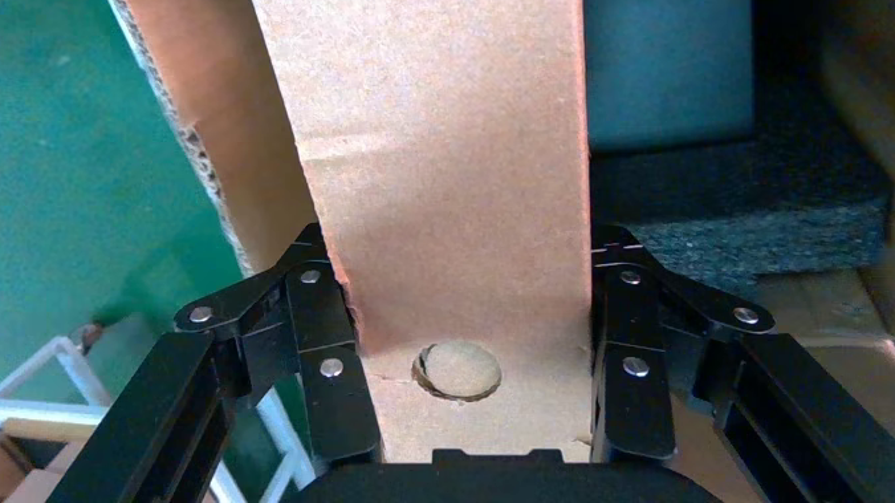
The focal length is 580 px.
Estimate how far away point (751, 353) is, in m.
0.103
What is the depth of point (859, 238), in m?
0.300
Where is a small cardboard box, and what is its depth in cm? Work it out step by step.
Location: (444, 132)
Endpoints: (322, 227), (589, 156)
Size in pixels = sqrt((589 - 322)^2 + (227 - 156)^2) = 276 px
Real size ≈ 5.6 cm
Distance = focal length * real size / size in pixels = 580 * 5.6 / 276 = 11.8 cm
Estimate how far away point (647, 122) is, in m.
0.389
